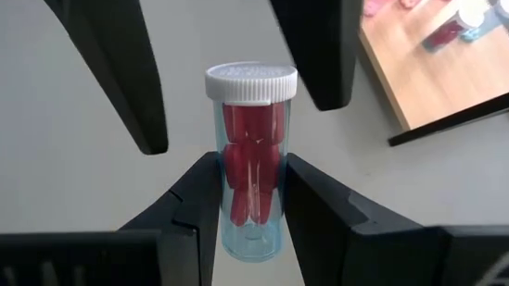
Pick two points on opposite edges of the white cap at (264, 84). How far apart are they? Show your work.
Physical size ≈ 2.5 cm
Opposite edges: (206, 84), (297, 84)
Size in the image = 297 − 206 = 91 px
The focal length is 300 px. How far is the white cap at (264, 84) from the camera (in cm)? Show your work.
Distance from the camera = focal length × physical size ÷ size in the image = 300 × 2.5 ÷ 91 = 8.2 cm
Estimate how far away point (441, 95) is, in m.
0.362
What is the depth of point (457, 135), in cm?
39.7
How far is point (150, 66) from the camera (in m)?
0.066
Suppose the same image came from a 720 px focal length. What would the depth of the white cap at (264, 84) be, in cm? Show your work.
Distance from the camera = focal length × physical size ÷ size in the image = 720 × 2.5 ÷ 91 = 19.8 cm
